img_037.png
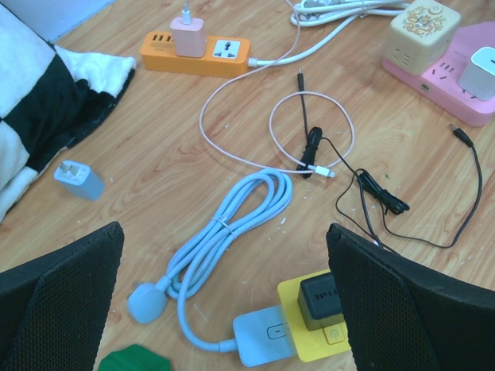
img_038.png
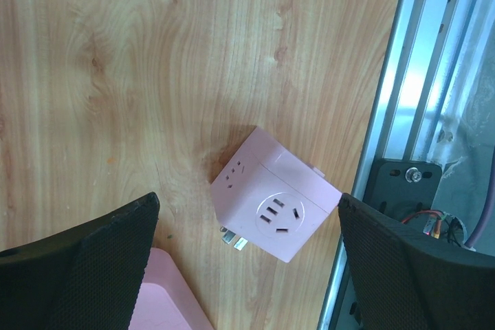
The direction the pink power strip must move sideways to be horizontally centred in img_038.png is right.
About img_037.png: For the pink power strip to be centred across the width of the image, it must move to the left.
